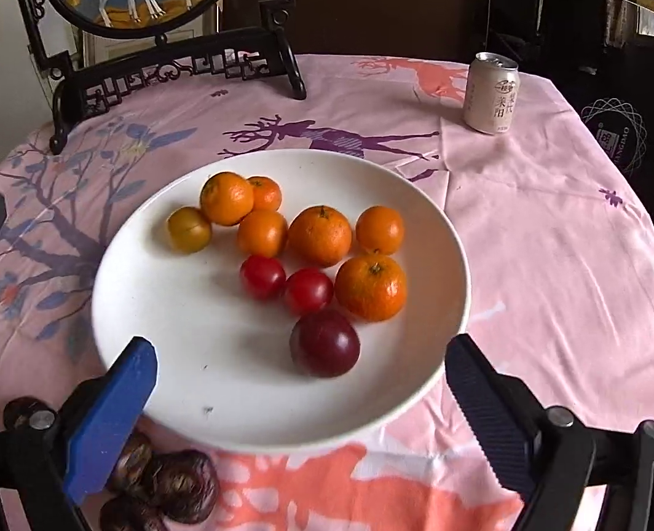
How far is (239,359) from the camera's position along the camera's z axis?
0.228 m

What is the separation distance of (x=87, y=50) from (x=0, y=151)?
54.4 centimetres

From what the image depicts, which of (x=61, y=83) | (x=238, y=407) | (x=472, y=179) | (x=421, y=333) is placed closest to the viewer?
(x=238, y=407)

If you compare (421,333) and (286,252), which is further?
(286,252)

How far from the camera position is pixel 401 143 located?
1.277 ft

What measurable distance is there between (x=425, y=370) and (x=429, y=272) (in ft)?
0.261

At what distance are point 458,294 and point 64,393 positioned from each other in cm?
27.4

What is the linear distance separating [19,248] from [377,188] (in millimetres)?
370

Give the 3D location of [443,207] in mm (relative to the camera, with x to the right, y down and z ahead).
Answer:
(102, -49, 318)

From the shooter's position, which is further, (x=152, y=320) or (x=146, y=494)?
(x=152, y=320)

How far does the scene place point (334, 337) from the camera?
0.656ft

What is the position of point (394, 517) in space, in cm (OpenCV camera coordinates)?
(3.7, 13.5, 16.7)

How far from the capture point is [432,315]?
0.231 m

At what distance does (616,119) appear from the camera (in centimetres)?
87.0

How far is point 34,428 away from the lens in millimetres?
60

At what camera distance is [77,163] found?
406 mm

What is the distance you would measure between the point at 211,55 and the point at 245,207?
0.352 metres

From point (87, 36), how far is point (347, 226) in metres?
1.537

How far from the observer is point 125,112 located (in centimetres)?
48.6

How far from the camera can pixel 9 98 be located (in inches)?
36.01

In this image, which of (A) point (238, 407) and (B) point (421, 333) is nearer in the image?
(A) point (238, 407)

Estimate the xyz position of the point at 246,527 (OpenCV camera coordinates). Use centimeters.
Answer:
(-4.1, 14.3, 16.5)

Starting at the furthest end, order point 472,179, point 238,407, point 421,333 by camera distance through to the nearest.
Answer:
point 472,179 → point 421,333 → point 238,407
